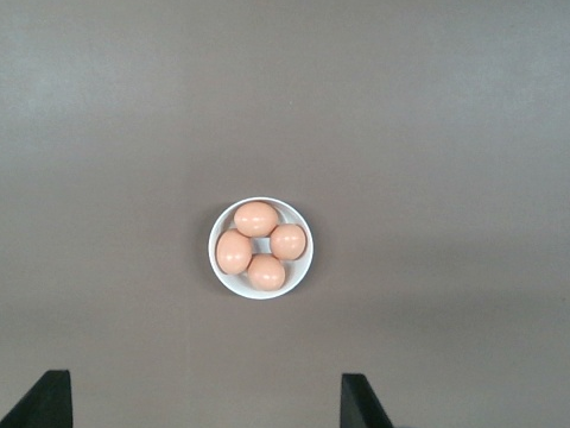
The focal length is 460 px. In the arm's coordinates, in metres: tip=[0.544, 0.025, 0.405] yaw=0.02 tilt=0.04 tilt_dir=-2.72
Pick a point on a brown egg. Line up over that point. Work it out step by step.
Brown egg: pixel (254, 216)
Spot straight below the gripper: (240, 226)
Error right in the image ≈ 0.016 m
Error up in the image ≈ 0.011 m
Image right, in the arm's axes = (cos(yaw), sin(yaw)) = (cos(0.02), sin(0.02)) = (1.000, 0.020)
Image up, in the arm's axes = (-sin(yaw), cos(yaw)) = (-0.020, 1.000)
Move = error right × image right + error up × image up = 0.016 × (1.000, 0.020) + 0.011 × (-0.020, 1.000) = (0.016, 0.011) m
Goal = tip + move = (0.544, 0.025) + (0.016, 0.011) = (0.560, 0.036) m
Distance to move = √(0.016² + 0.011²) = 0.019 m
Lined up before moving (within 0.02 m)? 0.019 < 0.02, so yes
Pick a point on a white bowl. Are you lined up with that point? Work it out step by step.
White bowl: pixel (297, 268)
Spot straight below the gripper: (240, 226)
Error right in the image ≈ 0.065 m
Error up in the image ≈ -0.052 m
Image right, in the arm's axes = (cos(yaw), sin(yaw)) = (cos(0.02), sin(0.02)) = (1.000, 0.020)
Image up, in the arm's axes = (-sin(yaw), cos(yaw)) = (-0.020, 1.000)
Move = error right × image right + error up × image up = 0.065 × (1.000, 0.020) + (-0.052) × (-0.020, 1.000) = (0.066, -0.051) m
Goal = tip + move = (0.544, 0.025) + (0.066, -0.051) = (0.610, -0.026) m
Distance to move = √(0.066² + (-0.051)²) = 0.083 m
Lined up (within 0.02 m)? 0.083 ≥ 0.02, so no
